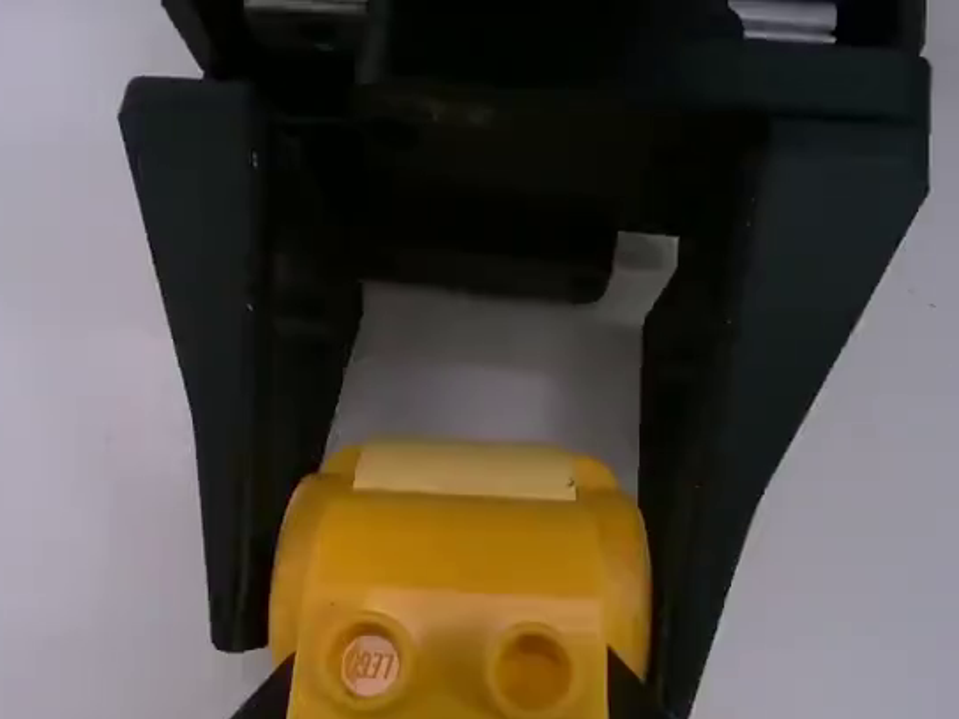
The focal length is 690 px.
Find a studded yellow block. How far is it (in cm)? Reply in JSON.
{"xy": [460, 582], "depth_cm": 7.5}
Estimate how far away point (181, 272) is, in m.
0.093
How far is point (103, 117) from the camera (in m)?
0.182
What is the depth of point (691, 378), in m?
0.097
